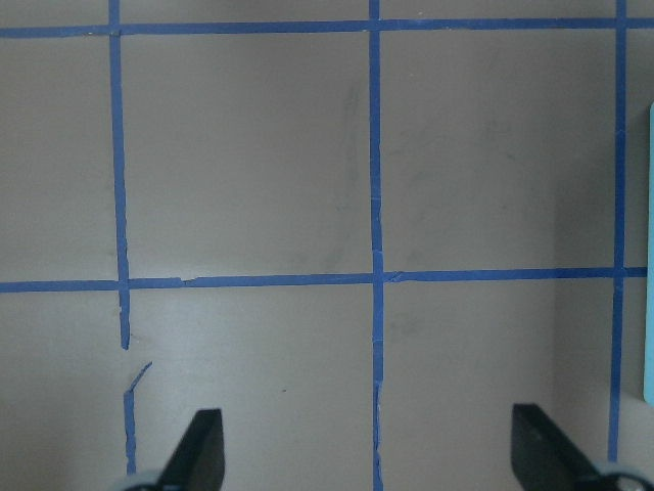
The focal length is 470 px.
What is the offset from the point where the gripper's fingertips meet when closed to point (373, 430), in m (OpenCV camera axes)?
(0.030, 0.128, 0.314)

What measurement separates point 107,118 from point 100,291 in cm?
16.6

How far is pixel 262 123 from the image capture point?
0.45 metres

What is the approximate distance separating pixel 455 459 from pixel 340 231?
25.9 cm

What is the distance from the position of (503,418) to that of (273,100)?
0.39m

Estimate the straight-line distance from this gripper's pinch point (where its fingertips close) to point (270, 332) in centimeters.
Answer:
31.5

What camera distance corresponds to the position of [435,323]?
467mm

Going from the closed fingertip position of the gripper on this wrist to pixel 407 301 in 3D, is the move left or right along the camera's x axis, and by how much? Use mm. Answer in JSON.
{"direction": "right", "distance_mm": 62}

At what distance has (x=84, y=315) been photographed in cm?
45.9

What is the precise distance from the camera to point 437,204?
45.9 centimetres

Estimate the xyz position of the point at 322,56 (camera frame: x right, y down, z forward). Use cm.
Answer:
(-1.0, -17.6, 44.6)

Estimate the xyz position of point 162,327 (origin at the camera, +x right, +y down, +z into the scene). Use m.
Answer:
(-0.166, 0.083, 0.462)

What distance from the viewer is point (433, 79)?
0.45 meters

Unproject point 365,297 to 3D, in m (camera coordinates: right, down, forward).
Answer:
(0.032, 0.054, 0.464)

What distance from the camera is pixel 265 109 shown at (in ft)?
1.47

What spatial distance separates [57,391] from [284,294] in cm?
24.4

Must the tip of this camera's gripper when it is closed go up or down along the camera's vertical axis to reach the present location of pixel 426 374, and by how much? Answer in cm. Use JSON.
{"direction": "down", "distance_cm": 7.2}

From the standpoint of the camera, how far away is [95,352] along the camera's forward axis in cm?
46.2

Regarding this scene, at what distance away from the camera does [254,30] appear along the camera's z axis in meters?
0.44

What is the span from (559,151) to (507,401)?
252 mm

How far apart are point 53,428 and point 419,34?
0.52m

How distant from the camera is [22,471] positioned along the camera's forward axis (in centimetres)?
46.9
